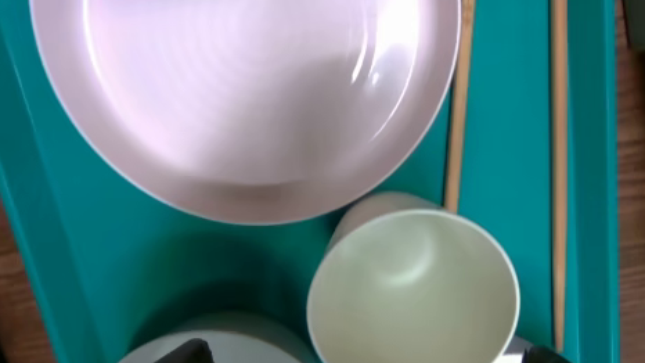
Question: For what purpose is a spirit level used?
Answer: A spirit level is used to check whether a surface is horizontal or vertical.

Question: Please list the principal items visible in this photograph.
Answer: Plate, cups, thin sticks, teal tray

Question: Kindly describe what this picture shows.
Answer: The picture shows a pale, glossy plate, pale cups and two thin sticks on a teal tray, with dark gripper tips at the lower edge.

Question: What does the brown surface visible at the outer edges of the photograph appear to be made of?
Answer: The brown surface appears to be made of wood.

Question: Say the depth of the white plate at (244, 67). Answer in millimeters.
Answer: The depth is 228 millimetres.

